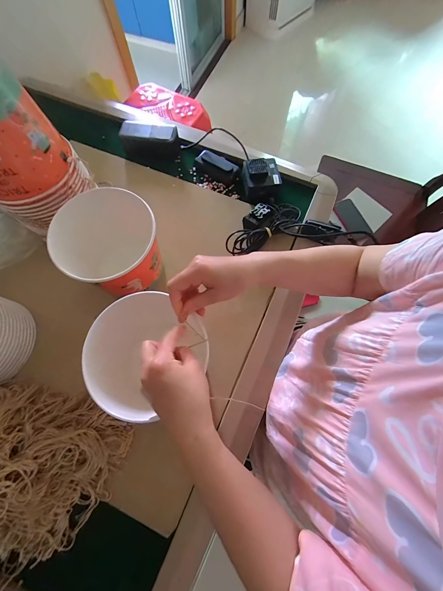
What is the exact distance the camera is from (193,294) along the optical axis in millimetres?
346

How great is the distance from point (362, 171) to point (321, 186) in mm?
575

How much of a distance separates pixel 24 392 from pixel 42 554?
0.228 metres

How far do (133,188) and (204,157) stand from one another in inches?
7.05

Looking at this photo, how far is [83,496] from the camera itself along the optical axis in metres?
0.393

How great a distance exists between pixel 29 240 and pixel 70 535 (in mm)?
494

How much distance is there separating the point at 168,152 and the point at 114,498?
0.694 meters

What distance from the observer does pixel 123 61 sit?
3.657 ft

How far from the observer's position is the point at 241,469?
11.19 inches

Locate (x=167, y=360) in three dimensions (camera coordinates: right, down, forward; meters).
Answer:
(-0.059, 0.071, 0.279)

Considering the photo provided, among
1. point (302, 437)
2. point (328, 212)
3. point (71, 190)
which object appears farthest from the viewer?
point (328, 212)

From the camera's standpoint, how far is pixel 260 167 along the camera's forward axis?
0.534 metres

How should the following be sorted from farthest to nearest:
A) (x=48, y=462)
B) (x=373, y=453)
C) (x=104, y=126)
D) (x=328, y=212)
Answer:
(x=104, y=126) → (x=328, y=212) → (x=48, y=462) → (x=373, y=453)

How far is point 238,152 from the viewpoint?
24.17 inches

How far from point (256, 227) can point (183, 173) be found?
0.246 metres

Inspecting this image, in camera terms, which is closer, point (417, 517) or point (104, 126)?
point (417, 517)

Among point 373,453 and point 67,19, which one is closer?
point 373,453

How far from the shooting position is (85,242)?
435mm

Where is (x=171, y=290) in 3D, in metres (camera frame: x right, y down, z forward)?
(-0.061, -0.006, 0.314)

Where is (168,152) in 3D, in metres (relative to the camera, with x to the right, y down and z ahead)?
(-0.129, -0.346, 0.616)

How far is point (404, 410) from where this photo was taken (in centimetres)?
23.6

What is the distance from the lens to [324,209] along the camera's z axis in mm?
586

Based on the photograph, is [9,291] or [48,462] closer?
[48,462]
